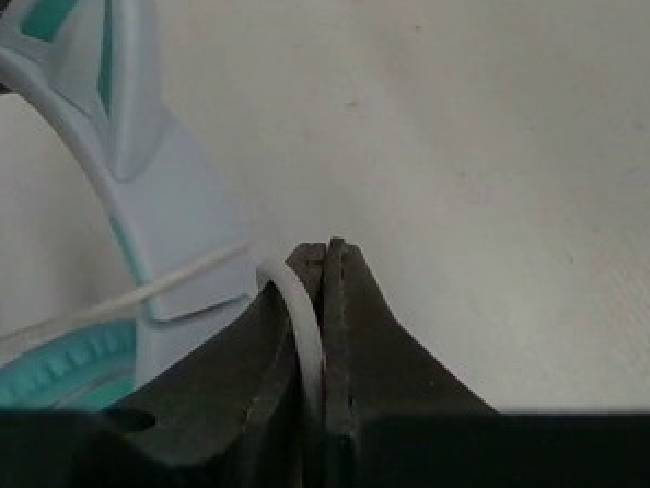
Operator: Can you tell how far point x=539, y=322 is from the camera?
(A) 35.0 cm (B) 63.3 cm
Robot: A
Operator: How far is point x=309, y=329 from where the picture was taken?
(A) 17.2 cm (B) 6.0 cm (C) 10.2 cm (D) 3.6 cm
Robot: C
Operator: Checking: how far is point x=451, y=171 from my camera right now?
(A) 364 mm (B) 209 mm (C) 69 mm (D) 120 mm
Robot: A
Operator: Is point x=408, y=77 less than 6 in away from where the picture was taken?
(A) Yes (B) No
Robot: B
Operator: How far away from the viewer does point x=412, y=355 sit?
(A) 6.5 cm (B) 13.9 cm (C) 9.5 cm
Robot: C
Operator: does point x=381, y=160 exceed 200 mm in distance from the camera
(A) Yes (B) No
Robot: A
